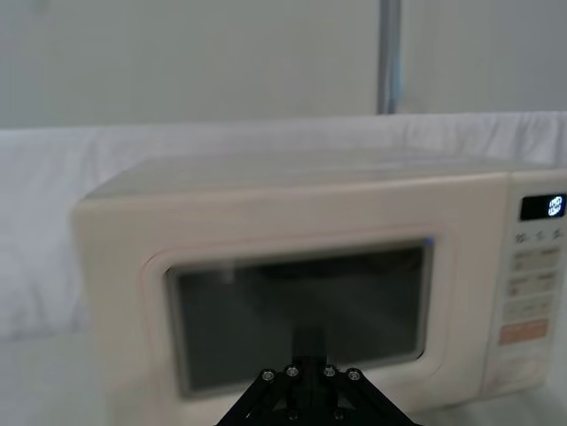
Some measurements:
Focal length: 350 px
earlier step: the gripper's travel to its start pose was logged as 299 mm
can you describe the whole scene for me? a cream microwave with a dark window sits on a pale surface, with a control panel and a small lit display on its right side. behind it there's some white fabric and a plain light backdrop with a vertical metallic strip. the dark gripper pokes in from the bottom, and the picture is a bit blurry.
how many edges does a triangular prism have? nine edges
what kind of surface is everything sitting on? a pale, whitish surface
Depth of the cream microwave door at <297, 315> from the viewer? Use inches. Roughly is fine. Return JSON. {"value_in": 12}
Which is farther away in this picture, the surface at <185, 263> or the surface at <368, 263>? Return JSON. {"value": "surface at <368, 263>"}
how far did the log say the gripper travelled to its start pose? the log said it travelled 299 mm.
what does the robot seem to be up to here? it looks like the gripper is facing a microwave, maybe to open or use it, but the photo alone doesn't make the task certain.
